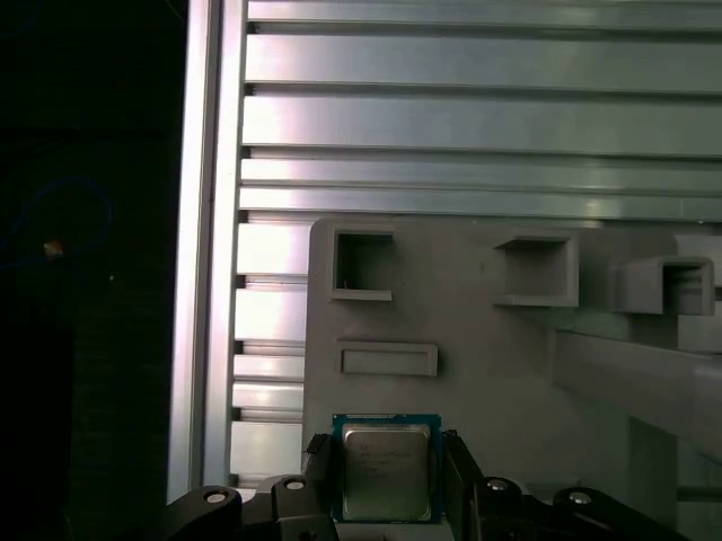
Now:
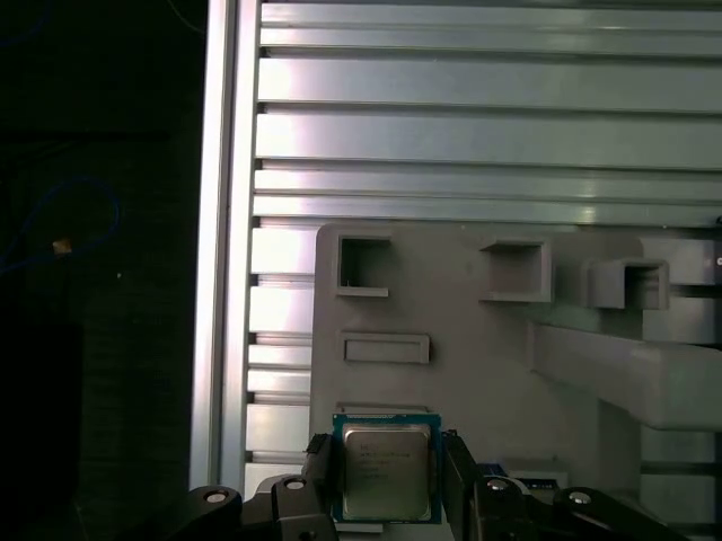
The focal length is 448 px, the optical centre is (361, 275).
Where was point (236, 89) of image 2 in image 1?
[221, 68]
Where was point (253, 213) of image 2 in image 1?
[239, 207]
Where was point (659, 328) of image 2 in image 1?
[695, 336]
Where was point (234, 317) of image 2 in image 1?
[217, 323]
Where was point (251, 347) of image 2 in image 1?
[236, 357]
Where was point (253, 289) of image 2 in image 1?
[239, 291]
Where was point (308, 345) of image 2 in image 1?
[301, 355]
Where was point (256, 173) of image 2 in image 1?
[243, 162]
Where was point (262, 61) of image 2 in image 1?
[249, 37]
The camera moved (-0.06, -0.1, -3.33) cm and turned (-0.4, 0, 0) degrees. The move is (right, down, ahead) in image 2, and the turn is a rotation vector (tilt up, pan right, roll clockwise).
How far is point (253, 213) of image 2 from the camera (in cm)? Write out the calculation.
Same point in image 1: (239, 207)
Lens distortion: small
Corrected for the turn = (239, 207) rotated by (0.4, 0, 0) degrees = (239, 204)
Disparity in x = 239 - 253 = -14 px
Pixels from centre = 239 - 361 = -122 px
Depth = (focal length * move right - pixels from centre * move ahead) / disparity = (448 * (-0.06) - (-122) * (-3.33)) / (-14) = (-26.88 - 406.26) / (-14) = -433.14 / (-14) = 30.9 cm
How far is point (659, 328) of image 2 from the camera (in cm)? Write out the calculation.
Same point in image 1: (695, 336)
Lens distortion: small
Corrected for the turn = (695, 336) rotated by (0.4, 0, 0) degrees = (695, 333)
Disparity in x = 695 - 659 = 36 px
Pixels from centre = 695 - 361 = 334 px
Depth = (focal length * move right - pixels from centre * move ahead) / disparity = (448 * (-0.06) - 334 * (-3.33)) / 36 = (-26.88 - (-1112.22)) / 36 = 1085.34 / 36 = 30.1 cm
